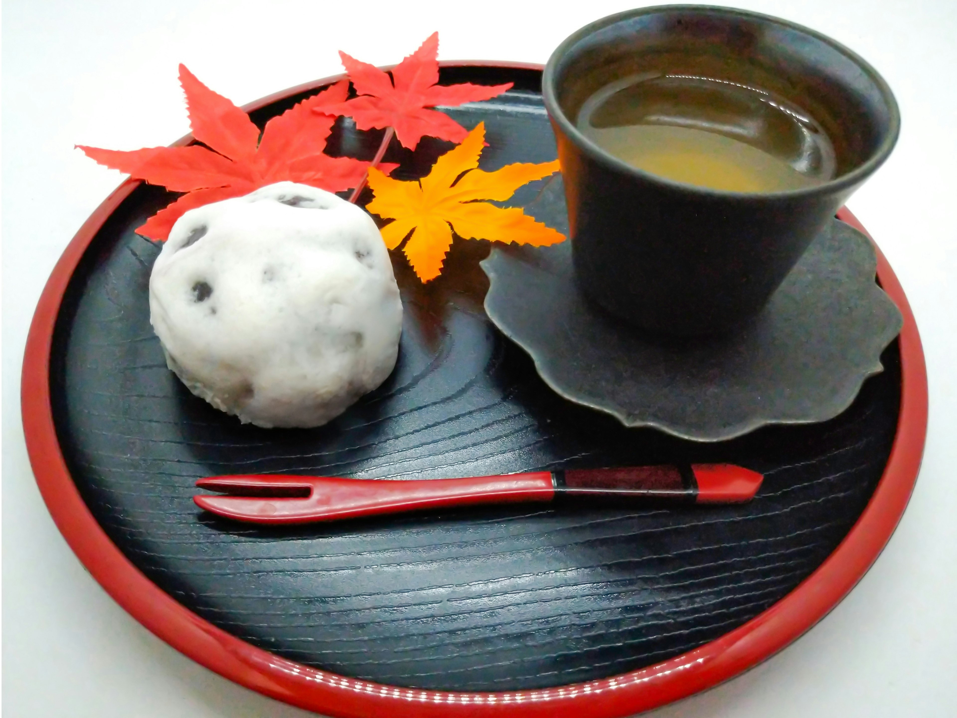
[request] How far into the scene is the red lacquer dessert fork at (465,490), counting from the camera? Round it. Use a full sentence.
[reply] The red lacquer dessert fork at (465,490) has a depth from the camera of 22 cm.
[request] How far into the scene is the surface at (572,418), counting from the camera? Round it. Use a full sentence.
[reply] The surface at (572,418) has a depth from the camera of 24 cm.
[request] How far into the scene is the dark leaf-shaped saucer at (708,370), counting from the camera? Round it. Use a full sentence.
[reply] The dark leaf-shaped saucer at (708,370) has a depth from the camera of 23 cm.
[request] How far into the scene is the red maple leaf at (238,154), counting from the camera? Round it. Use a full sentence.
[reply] The red maple leaf at (238,154) has a depth from the camera of 27 cm.
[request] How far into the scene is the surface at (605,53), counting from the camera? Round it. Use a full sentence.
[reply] The surface at (605,53) has a depth from the camera of 23 cm.
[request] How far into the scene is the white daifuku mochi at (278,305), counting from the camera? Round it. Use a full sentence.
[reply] The white daifuku mochi at (278,305) has a depth from the camera of 22 cm.
